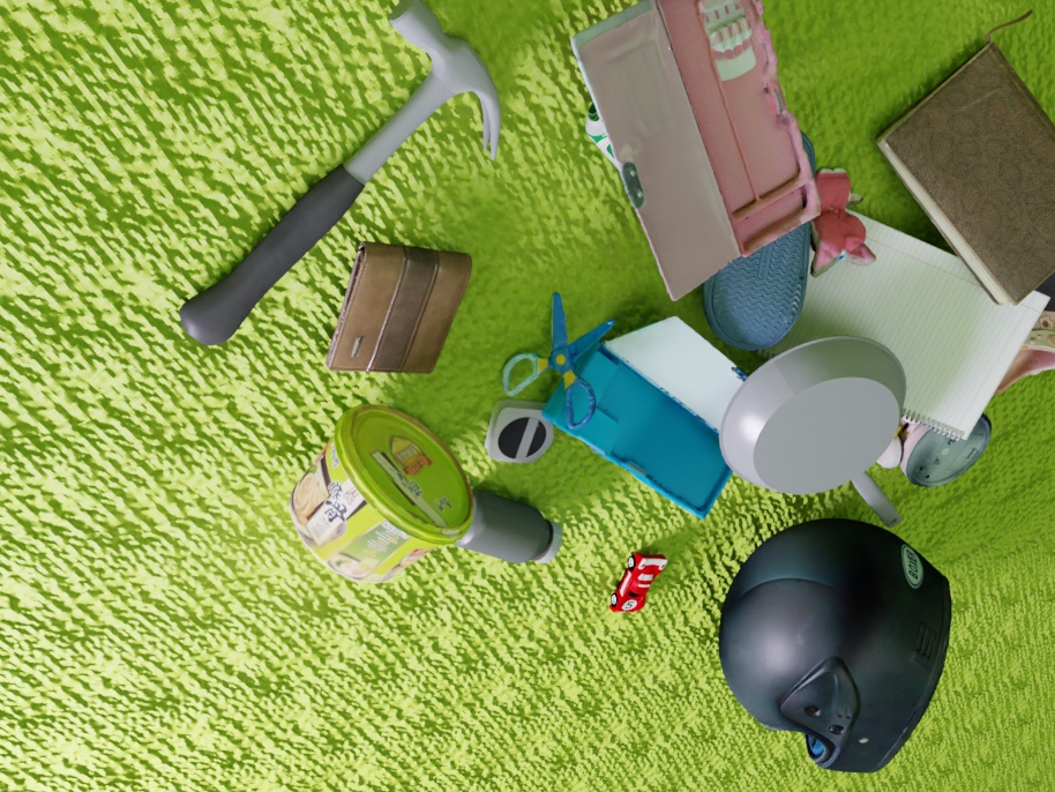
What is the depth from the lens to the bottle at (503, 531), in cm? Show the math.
Edges: (473, 516), (561, 544)
Physical span across the view: about 9.2 cm
Span in the image = sqrt((561 - 473)^2 + (544 - 516)^2) = 92 px
Focal length: about 1060 px
Distance = focal length * physical span / span in the image = 1060 * 9.2 / 92 = 106.0 cm
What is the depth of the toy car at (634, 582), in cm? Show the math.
Edges: (651, 554), (619, 612)
Physical span across the view: about 7.6 cm
Span in the image = sqrt((651 - 619)^2 + (612 - 554)^2) = 66 px
Distance = focal length * physical span / span in the image = 1060 * 7.6 / 66 = 122.1 cm
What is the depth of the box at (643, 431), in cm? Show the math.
Edges: (571, 367), (730, 470)
Physical span across the view: about 19.0 cm
Span in the image = sqrt((730 - 571)^2 + (470 - 367)^2) = 189 px
Distance = focal length * physical span / span in the image = 1060 * 19.0 / 189 = 106.6 cm
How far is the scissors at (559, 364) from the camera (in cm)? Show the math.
Edges: (558, 292), (507, 395)
Physical span across the view: about 10.5 cm
Span in the image = sqrt((558 - 507)^2 + (395 - 292)^2) = 115 px
Distance = focal length * physical span / span in the image = 1060 * 10.5 / 115 = 96.8 cm
